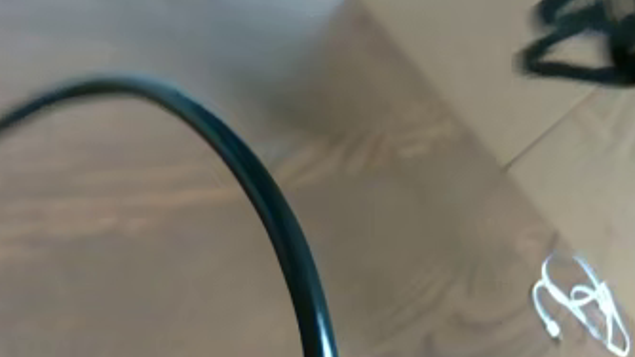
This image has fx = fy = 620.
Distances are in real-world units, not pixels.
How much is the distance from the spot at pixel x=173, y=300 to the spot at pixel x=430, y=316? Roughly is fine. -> Around 266 mm
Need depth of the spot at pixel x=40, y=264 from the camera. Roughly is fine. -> Around 368 mm
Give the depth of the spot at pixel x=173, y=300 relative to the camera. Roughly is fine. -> Around 410 mm
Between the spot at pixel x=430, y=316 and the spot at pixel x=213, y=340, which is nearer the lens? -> The spot at pixel x=213, y=340
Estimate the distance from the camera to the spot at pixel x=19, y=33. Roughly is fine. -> Around 494 mm
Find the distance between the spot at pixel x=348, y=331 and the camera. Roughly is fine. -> Around 493 mm
